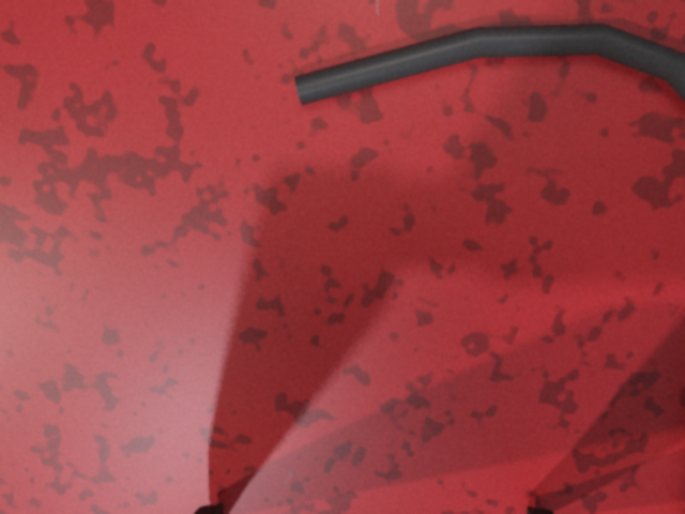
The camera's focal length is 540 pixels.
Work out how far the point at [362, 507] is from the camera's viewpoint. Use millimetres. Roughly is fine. 135
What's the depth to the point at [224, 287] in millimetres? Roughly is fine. 123
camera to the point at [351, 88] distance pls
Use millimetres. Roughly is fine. 108
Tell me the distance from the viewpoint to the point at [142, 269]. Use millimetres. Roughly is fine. 123
